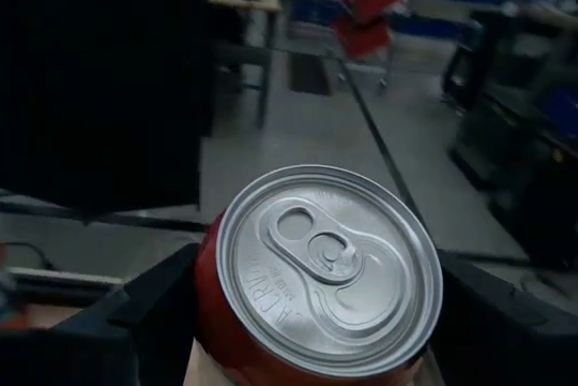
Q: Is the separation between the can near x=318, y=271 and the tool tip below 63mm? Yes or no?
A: Yes.
